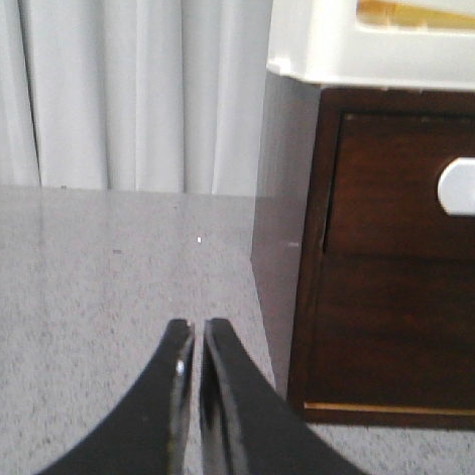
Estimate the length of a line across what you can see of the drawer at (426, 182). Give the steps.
Physical span ≈ 8.1 cm
Edges: (423, 257), (430, 115)
Apparent span = √((430 - 423)² + (257 - 115)²) = 142 px
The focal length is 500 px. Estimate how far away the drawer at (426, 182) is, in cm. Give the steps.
Depth = focal length × physical span / apparent span = 500 × 8.1 / 142 = 28.5 cm
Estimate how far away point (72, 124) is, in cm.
80.3
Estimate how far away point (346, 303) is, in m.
0.301
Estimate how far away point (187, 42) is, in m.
0.774
